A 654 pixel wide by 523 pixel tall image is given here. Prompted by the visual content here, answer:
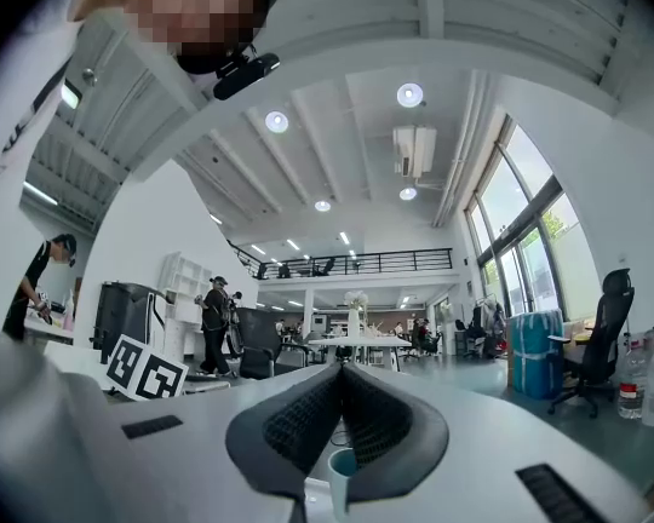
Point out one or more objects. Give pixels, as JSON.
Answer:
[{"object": "cup", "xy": [342, 465]}]

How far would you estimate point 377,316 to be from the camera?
6.61 m

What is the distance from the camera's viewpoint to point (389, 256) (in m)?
5.98

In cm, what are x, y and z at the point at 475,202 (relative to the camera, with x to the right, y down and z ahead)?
(413.3, -176.1, 413.8)

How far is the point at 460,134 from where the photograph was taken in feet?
9.52

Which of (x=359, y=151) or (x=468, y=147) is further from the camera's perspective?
(x=359, y=151)

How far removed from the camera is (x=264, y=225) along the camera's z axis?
25.207 ft

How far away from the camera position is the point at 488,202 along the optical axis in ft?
11.33

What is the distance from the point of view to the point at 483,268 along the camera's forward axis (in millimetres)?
3910

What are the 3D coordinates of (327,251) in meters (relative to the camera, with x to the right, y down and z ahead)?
(0.020, -0.407, 7.169)

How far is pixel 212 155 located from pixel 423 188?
679.1 cm

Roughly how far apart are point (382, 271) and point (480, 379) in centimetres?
432.9

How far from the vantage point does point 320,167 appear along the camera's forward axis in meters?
5.78

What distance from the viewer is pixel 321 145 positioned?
498.6 centimetres

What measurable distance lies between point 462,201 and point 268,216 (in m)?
7.24

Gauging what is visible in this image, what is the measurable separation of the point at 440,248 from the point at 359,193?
348.4cm

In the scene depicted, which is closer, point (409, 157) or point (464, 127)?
point (464, 127)

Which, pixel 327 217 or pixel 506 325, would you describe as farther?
pixel 327 217
